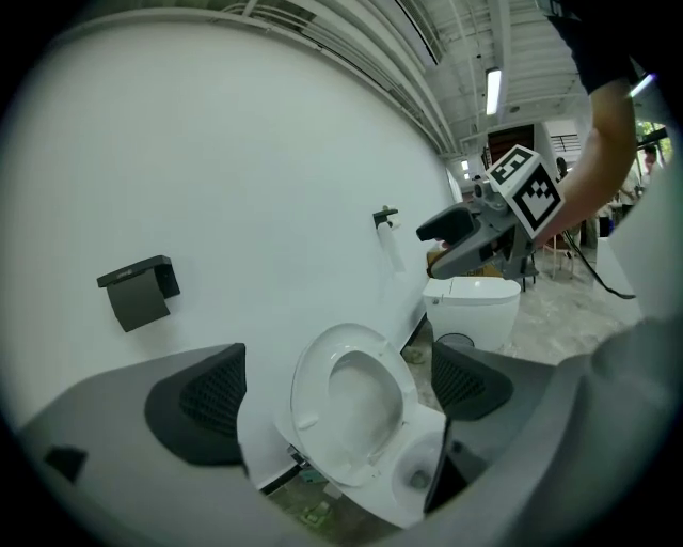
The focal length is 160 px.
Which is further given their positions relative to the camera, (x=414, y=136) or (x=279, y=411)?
(x=414, y=136)

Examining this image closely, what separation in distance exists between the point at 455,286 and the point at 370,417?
40.89 inches

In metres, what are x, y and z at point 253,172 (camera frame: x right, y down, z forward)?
(-0.299, -0.341, 0.465)

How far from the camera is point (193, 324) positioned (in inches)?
13.40

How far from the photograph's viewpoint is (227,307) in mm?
412

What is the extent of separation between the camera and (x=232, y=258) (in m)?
0.427

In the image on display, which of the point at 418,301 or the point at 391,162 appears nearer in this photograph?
the point at 391,162

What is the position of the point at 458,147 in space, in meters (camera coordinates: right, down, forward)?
(2.850, -2.965, 2.759)

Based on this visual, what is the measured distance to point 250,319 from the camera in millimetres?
454

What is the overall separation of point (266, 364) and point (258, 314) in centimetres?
17.9

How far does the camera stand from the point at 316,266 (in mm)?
641

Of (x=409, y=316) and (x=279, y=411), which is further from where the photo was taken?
(x=409, y=316)

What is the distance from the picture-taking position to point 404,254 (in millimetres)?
1202

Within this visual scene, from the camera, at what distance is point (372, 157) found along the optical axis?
988 millimetres

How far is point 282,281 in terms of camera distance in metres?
0.538

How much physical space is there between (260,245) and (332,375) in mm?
435

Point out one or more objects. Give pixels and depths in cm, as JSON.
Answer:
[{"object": "raised seat", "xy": [352, 401], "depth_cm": 33.2}]

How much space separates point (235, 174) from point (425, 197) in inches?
79.72
